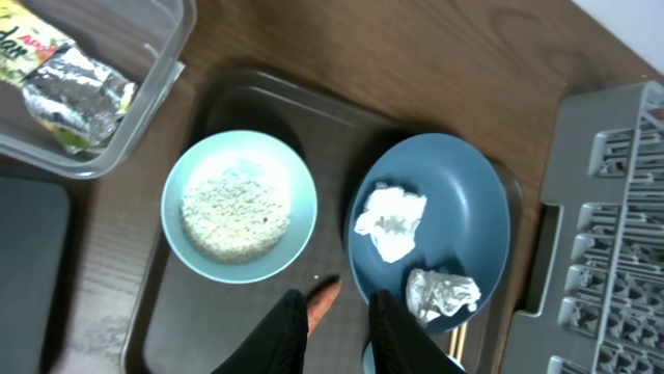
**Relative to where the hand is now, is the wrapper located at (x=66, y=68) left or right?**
left

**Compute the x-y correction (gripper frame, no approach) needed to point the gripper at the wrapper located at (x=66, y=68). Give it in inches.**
left by 7.8, up by 1.7

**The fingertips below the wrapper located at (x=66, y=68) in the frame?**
yes

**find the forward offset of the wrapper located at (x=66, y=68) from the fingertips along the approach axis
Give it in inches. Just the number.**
7.5

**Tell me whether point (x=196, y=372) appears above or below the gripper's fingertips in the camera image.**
below

